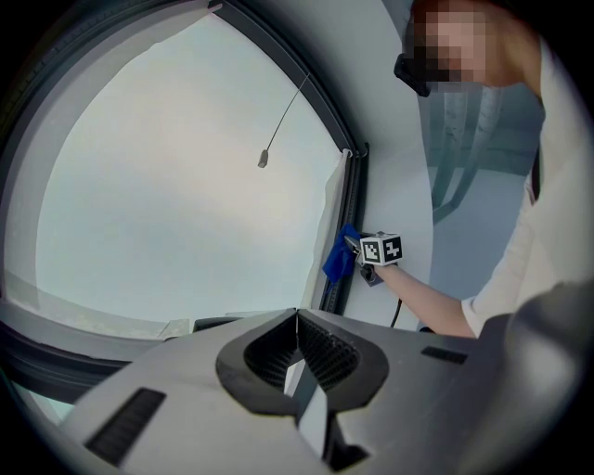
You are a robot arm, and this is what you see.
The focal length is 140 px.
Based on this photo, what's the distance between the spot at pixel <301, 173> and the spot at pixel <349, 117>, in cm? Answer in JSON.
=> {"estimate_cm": 33}
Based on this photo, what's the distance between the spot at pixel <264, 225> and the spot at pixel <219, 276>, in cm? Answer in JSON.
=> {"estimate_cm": 14}
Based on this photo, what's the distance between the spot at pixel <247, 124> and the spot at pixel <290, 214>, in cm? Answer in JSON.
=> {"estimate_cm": 24}
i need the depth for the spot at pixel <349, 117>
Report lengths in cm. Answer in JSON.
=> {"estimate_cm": 41}
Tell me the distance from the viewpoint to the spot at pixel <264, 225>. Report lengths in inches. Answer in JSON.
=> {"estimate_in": 12}
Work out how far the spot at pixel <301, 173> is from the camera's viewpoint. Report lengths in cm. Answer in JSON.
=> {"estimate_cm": 39}
